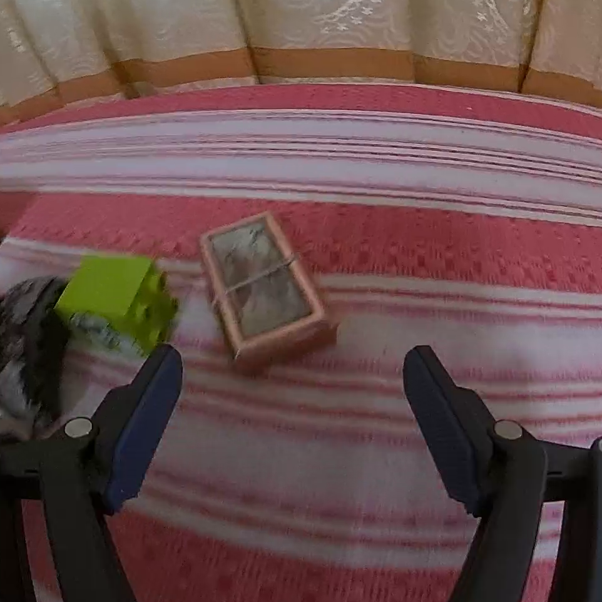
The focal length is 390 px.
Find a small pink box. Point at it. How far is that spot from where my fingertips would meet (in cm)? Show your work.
Where the fingertips would meet: pixel (294, 355), depth ≈ 12.9 cm
Small pink box: pixel (271, 311), depth ≈ 14.6 cm
Forward = object depth − fingertip depth = 14.6 − 12.9 = 1.7 cm
Right of the fingertips ≈ -0.9 cm
Down from the fingertips ≈ -1.3 cm
Total distance = √(forward² + right² + down²) = √(1.7² + (-0.9)² + (-1.3)²) = 2.3 cm
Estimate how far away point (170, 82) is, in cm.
35.9
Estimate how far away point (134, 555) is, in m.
0.094
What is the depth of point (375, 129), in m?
0.266
